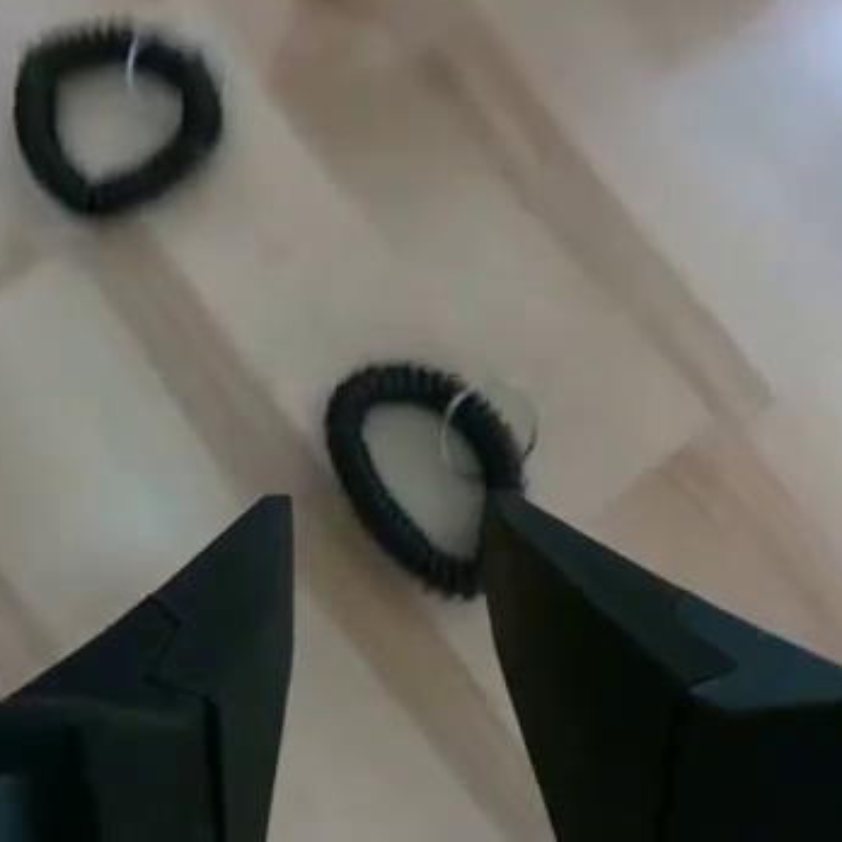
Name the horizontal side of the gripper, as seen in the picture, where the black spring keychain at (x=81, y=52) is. left
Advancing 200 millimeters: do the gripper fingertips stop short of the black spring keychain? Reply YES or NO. NO.
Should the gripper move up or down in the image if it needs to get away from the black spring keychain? down
